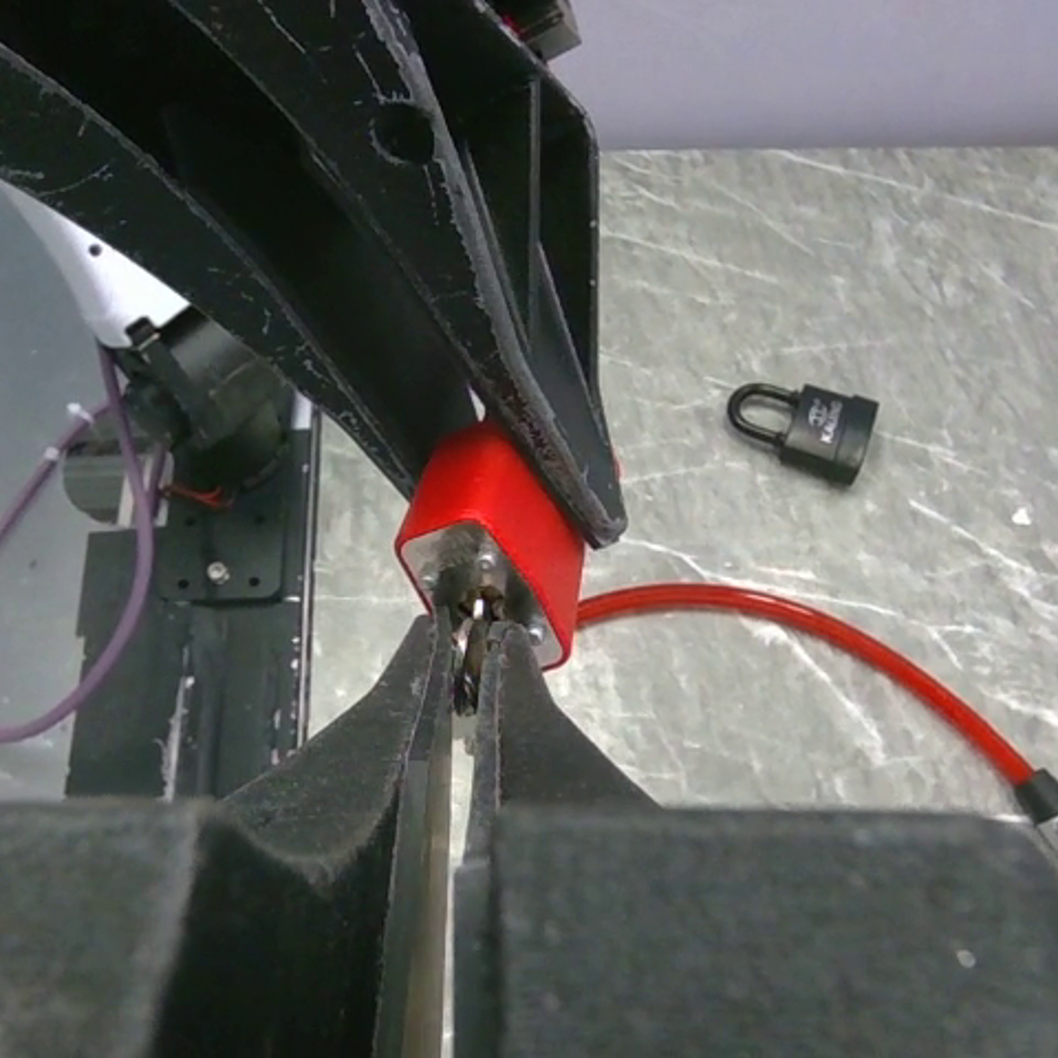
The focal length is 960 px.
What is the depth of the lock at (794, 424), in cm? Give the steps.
Physical size ≈ 8.7 cm
Endpoints: (729, 408), (867, 444)
Size in pixels = √((867 − 729)² + (444 − 408)²) = 143 px
Distance = focal length × physical size / size in pixels = 960 × 8.7 / 143 = 58.4 cm
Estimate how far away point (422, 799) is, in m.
0.083
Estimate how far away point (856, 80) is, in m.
0.714
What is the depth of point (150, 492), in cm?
55.9
